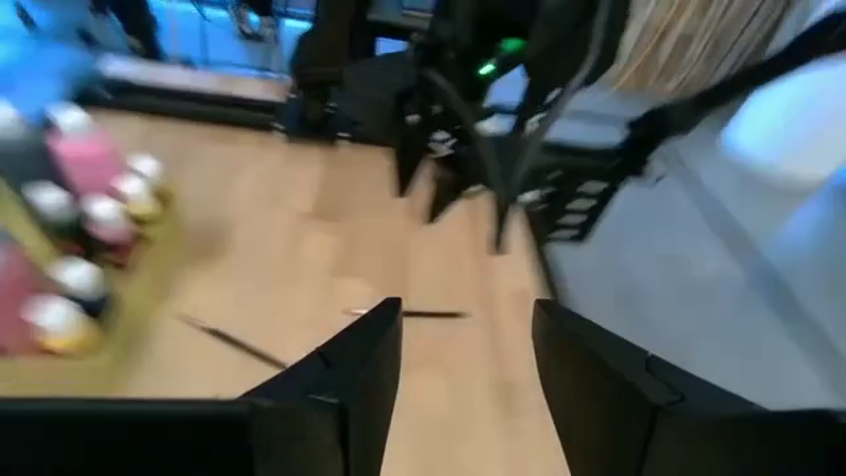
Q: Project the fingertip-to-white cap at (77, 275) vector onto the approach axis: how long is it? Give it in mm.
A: ~236 mm
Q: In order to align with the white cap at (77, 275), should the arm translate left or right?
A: left
